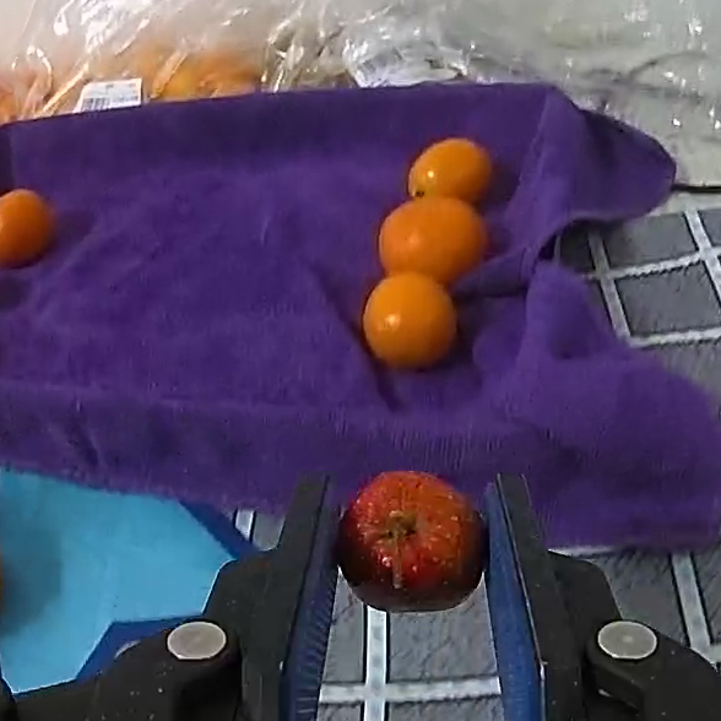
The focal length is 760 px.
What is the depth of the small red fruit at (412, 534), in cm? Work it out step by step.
Actual size ≈ 2.1 cm
Opposite edges: (412, 472), (412, 611)
Size in the image = 611 - 472 = 139 px
Depth = focal length * actual size / size in the image = 760 * 2.1 / 139 = 11.5 cm
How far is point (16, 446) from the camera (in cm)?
23.6
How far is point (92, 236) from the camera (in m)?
0.347
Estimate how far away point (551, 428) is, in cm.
19.0
